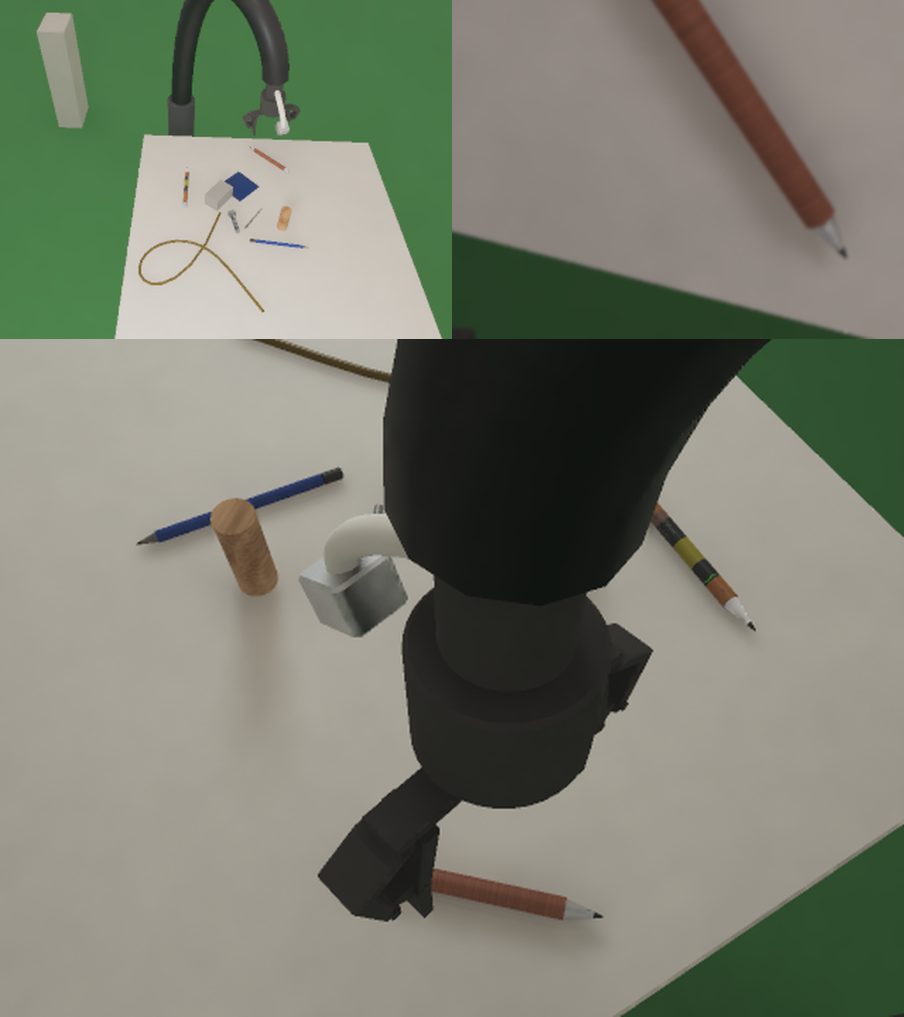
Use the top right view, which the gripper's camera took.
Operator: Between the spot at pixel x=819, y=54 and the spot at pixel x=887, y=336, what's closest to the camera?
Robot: Pretty sure it's the spot at pixel x=819, y=54.
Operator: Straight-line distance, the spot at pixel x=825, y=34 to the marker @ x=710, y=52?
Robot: Close to 0.037 m.
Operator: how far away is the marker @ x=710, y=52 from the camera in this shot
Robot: It's about 0.177 m away.
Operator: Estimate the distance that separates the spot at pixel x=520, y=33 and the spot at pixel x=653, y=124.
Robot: Best guess: 0.053 m.
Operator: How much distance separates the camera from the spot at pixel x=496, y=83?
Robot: Close to 0.213 m.
